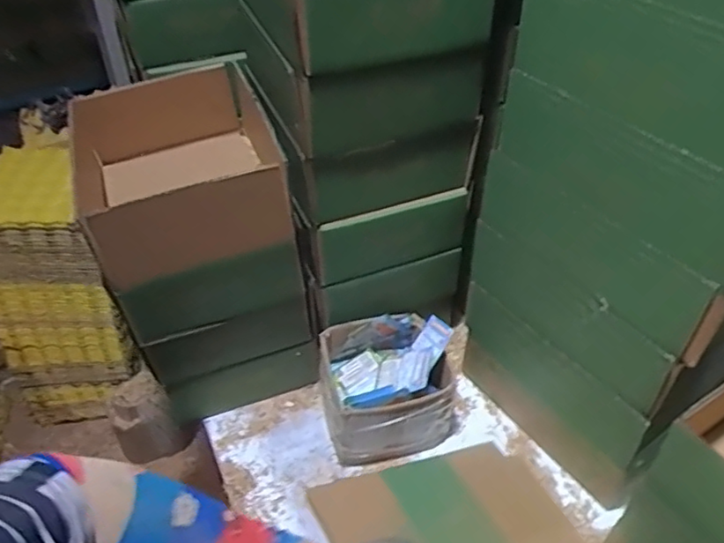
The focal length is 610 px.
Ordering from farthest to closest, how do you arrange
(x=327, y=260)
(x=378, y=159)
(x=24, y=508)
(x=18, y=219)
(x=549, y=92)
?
(x=18, y=219), (x=327, y=260), (x=378, y=159), (x=549, y=92), (x=24, y=508)

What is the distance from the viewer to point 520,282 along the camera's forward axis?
649 mm

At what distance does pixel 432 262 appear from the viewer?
772 mm

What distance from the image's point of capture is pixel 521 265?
63.8cm

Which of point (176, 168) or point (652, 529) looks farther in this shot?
point (176, 168)

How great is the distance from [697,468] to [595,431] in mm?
166

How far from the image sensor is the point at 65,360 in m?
1.415

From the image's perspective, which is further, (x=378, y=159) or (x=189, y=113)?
(x=189, y=113)

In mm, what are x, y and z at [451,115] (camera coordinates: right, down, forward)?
(93, -163, 632)

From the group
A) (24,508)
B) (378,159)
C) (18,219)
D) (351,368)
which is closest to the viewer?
(24,508)

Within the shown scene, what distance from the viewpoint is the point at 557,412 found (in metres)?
0.696

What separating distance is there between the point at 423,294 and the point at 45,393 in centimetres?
112.5

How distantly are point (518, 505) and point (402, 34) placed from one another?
0.512 m

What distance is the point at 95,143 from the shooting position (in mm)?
712

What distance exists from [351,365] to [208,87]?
15.06 inches

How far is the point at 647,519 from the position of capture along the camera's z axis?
531 mm

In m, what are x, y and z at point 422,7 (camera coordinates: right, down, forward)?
(0.054, -0.234, 0.540)

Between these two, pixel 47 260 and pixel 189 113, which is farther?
pixel 47 260

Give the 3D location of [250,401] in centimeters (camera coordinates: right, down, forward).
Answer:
(-14.5, 16.9, 79.0)

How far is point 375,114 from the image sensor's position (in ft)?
1.957

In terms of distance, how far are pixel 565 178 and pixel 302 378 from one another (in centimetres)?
43.1

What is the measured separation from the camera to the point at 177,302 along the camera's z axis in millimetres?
623

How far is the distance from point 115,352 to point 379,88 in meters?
1.099
